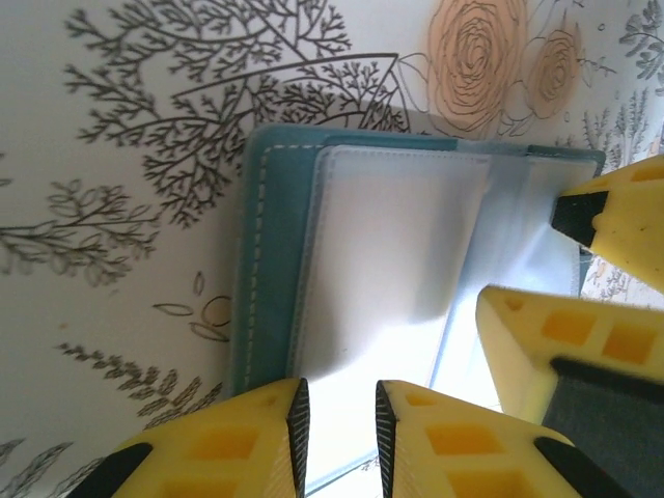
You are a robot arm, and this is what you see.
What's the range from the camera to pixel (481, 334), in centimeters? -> 11.8 cm
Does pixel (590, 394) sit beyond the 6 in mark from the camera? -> No
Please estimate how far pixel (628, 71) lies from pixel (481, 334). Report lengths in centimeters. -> 12.7 cm
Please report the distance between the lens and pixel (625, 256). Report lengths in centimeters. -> 13.8 cm
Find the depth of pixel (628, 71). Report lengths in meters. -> 0.158 m
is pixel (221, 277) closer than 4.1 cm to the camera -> No
